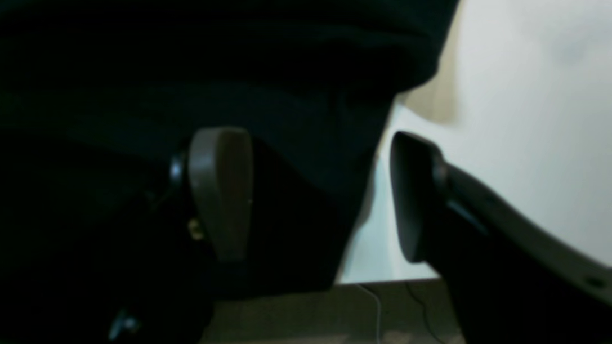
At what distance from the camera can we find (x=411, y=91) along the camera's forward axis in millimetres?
125

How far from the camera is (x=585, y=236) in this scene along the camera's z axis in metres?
0.136

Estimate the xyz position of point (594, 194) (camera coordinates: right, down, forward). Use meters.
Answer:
(0.133, 0.010, 0.134)

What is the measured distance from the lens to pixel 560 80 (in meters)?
0.128

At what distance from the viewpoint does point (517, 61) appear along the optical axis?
12.6cm

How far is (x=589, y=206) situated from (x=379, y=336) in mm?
800

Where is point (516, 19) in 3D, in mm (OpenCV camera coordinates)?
(87, -63, 124)

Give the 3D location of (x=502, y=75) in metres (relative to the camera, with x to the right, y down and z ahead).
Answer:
(0.083, -0.041, 0.126)

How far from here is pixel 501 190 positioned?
131 millimetres

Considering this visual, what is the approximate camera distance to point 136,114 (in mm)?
122

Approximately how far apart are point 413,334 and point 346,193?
835mm

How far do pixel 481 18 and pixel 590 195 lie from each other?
0.095 metres

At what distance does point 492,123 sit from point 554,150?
0.107 feet

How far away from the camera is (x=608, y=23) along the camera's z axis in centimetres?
12.6

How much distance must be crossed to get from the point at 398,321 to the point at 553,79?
80.2 cm

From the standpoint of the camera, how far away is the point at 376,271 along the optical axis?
128 mm

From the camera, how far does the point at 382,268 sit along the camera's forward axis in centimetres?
12.8
